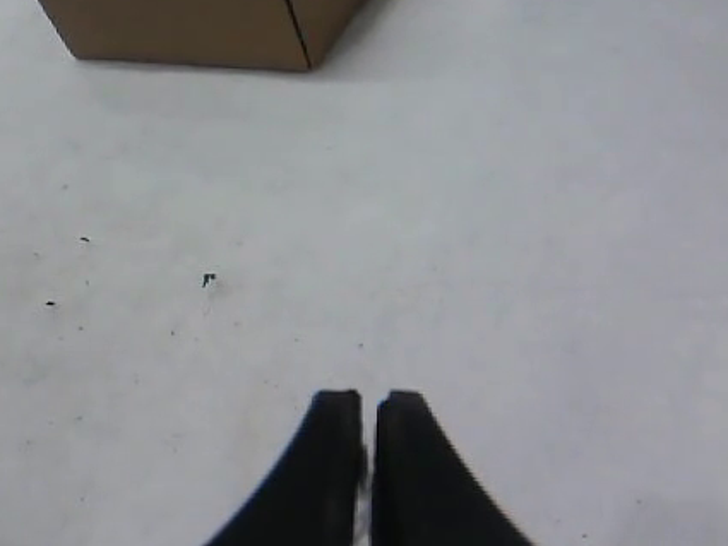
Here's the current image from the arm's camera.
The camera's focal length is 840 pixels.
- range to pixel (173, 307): 12.3 inches.
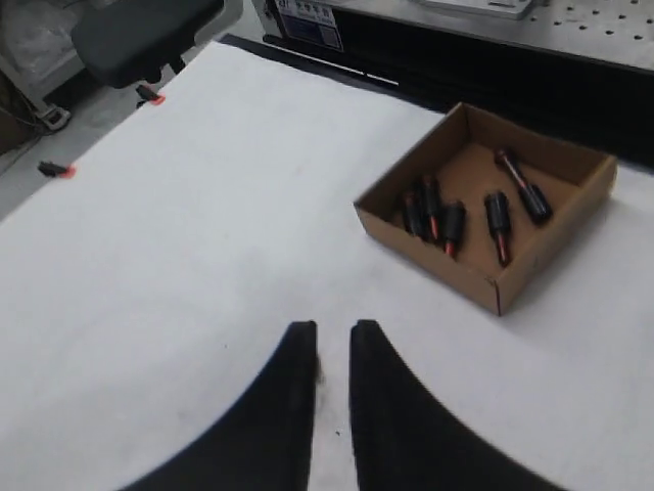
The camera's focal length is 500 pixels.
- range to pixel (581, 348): 14.3 inches.
